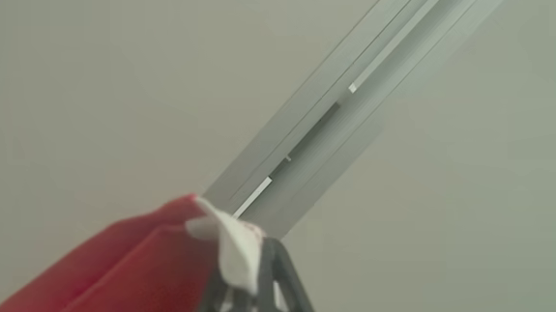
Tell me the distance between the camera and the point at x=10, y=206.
0.269 m
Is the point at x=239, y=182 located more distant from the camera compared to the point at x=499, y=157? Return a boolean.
False
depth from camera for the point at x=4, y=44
0.249 m
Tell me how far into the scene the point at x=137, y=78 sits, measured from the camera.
0.277 m
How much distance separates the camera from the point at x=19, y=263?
0.279 m
